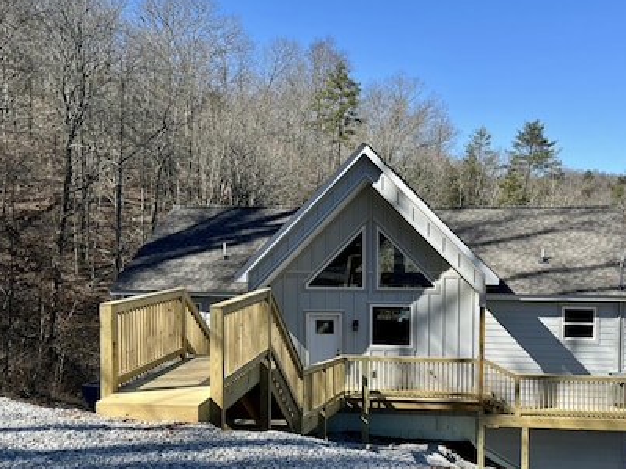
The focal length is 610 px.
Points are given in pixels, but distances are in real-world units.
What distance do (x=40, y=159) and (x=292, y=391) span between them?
24.2 m

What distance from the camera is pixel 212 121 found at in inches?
1437

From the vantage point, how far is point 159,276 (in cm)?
1605

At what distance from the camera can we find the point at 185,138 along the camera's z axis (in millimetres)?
37045

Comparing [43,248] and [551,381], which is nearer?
[551,381]

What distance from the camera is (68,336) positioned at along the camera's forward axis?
19.7 metres

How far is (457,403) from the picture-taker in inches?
497

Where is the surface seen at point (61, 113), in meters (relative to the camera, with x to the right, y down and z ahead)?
(-10.42, -4.98, 27.48)

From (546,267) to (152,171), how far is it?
28.0m

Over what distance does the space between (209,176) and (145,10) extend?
954 cm

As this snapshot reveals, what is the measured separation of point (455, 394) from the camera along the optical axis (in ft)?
41.8

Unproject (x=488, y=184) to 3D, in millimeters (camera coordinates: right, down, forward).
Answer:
(14161, -4029, 48781)

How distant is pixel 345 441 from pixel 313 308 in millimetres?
3119

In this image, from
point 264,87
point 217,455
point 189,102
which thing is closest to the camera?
point 217,455

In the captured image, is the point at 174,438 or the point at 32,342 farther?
the point at 32,342

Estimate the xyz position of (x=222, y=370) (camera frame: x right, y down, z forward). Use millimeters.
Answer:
(-1130, 1719, 7741)

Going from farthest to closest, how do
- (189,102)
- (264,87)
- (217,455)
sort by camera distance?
(264,87) → (189,102) → (217,455)

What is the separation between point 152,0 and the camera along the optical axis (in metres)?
36.3

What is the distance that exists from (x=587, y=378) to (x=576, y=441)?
2.01 metres

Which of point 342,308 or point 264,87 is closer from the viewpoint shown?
point 342,308

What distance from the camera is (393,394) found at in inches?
509

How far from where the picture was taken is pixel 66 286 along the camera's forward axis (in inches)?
806

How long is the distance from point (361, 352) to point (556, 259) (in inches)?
205
